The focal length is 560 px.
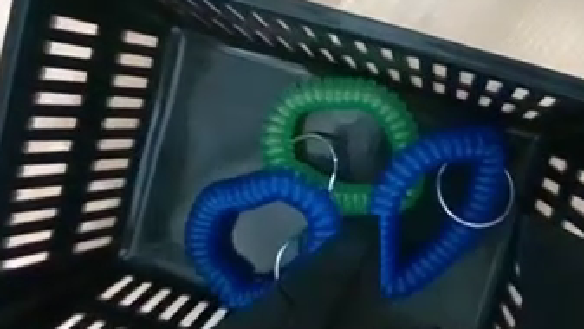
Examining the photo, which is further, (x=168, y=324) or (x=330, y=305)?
(x=168, y=324)

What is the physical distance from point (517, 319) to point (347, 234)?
8.4 cm

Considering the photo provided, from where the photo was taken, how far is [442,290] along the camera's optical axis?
0.589 ft

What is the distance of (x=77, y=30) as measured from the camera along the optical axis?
0.560 feet

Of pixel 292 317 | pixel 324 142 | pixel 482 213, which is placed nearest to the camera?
pixel 292 317

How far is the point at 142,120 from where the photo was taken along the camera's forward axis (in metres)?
0.20

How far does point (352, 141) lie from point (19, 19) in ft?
0.31

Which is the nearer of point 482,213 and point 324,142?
point 482,213

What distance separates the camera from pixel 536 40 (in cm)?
16.3

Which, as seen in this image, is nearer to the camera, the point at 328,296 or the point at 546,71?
the point at 328,296

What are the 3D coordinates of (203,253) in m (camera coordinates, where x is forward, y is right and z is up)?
(0.191, -0.027, -0.029)

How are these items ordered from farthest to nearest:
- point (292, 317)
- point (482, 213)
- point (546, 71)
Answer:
point (482, 213) → point (546, 71) → point (292, 317)

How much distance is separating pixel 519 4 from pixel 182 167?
4.87 inches

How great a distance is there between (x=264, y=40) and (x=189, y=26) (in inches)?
1.18

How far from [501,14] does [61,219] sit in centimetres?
14.8

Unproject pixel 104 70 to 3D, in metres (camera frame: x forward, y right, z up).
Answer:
(0.178, -0.054, 0.028)

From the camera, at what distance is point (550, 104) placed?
127mm

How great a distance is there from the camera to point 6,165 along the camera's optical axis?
0.532 feet

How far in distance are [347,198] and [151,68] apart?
7.8cm

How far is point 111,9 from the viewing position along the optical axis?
16.8 centimetres

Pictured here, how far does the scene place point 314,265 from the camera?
0.08 meters

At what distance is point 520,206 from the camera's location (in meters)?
0.17

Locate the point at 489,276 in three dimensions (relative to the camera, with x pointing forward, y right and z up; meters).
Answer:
(0.174, 0.064, -0.036)
